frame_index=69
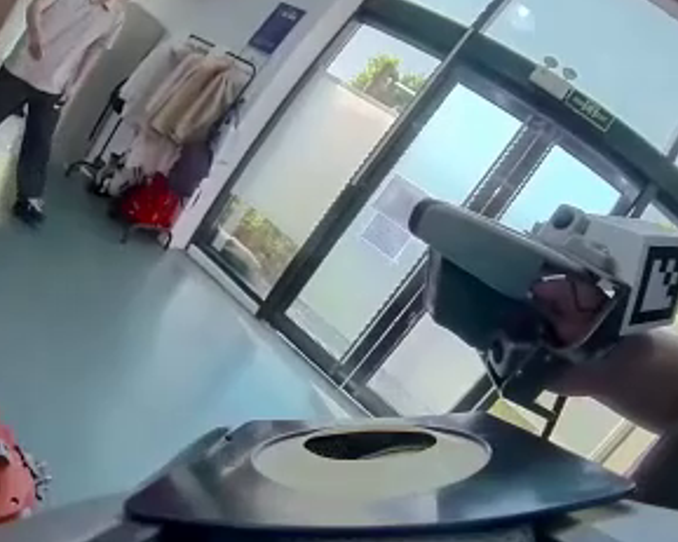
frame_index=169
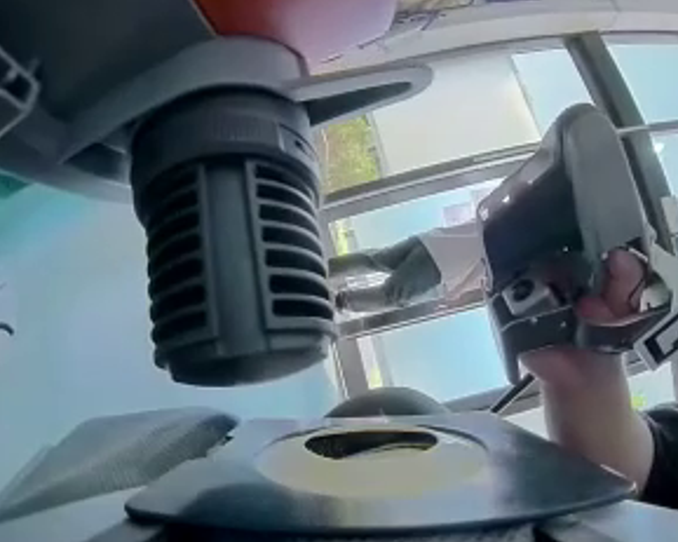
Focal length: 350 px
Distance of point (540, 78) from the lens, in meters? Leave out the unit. 2.44
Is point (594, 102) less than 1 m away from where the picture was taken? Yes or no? No.
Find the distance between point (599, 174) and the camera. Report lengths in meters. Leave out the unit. 0.17
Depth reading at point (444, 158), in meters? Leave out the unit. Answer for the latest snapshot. 2.44
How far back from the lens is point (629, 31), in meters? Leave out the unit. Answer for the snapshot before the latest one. 1.99
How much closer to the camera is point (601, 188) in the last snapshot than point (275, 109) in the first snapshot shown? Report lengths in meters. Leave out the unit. 2.62
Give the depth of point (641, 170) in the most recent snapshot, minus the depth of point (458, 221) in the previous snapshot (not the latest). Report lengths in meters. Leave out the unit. 1.96
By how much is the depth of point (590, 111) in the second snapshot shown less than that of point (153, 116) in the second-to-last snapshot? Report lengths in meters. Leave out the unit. 2.04
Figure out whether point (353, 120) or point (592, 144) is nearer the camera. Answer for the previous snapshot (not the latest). point (592, 144)
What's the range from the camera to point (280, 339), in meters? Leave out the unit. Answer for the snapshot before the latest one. 2.64
